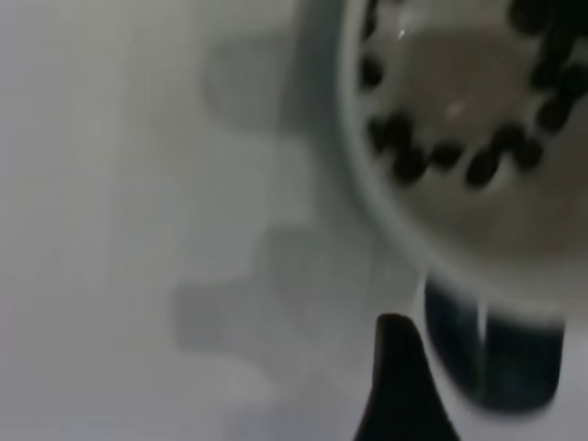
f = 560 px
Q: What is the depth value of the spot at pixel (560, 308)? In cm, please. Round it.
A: I'd estimate 20 centimeters.
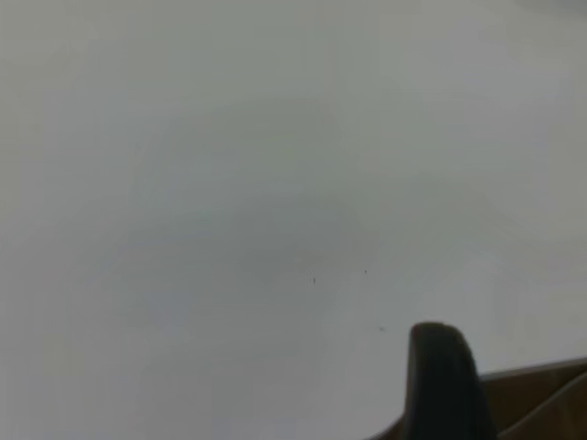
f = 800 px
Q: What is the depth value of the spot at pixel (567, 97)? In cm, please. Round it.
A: I'd estimate 54 centimeters.
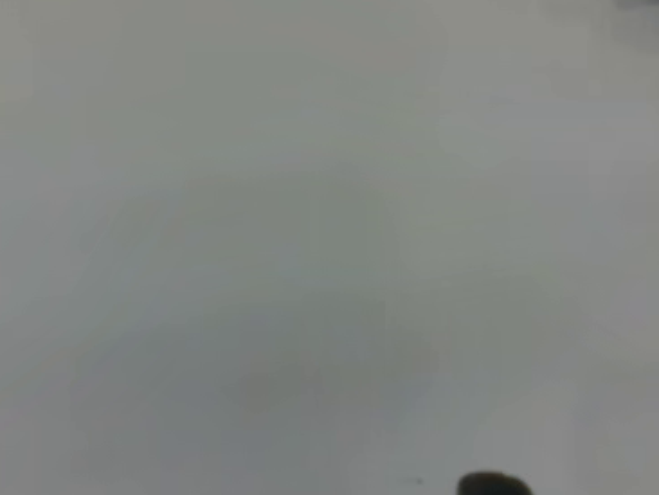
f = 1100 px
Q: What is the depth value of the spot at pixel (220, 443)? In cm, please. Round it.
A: I'd estimate 48 centimeters.
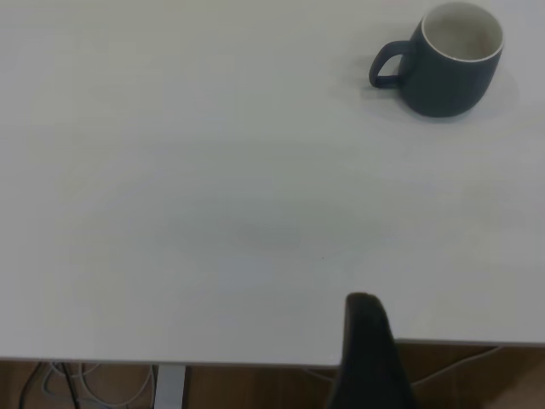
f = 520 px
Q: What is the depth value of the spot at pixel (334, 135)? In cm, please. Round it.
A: I'd estimate 55 centimeters.
